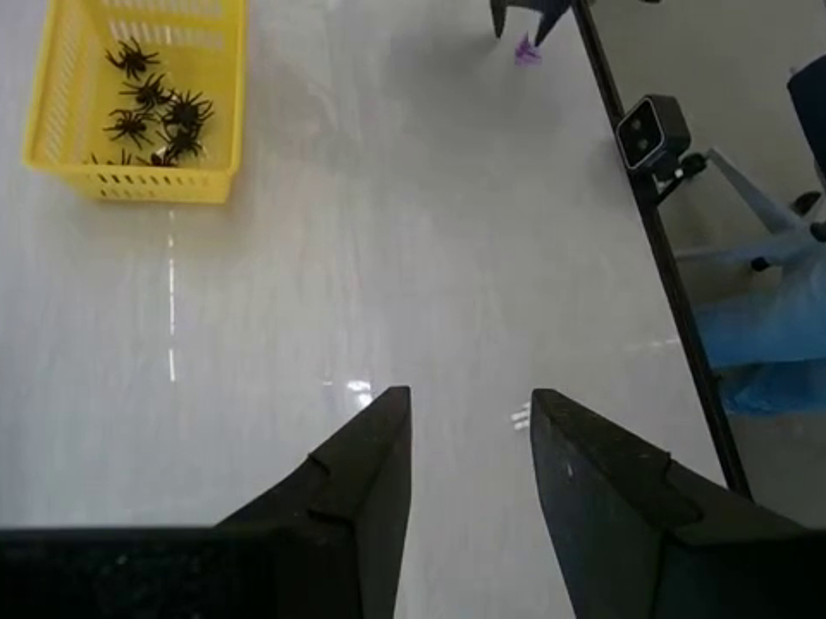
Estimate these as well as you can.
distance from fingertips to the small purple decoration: 0.445m
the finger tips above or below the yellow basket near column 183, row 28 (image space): below
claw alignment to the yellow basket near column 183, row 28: 0.179m to the left; 0.112m up
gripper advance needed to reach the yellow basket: 0.334m
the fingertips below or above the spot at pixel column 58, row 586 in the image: above
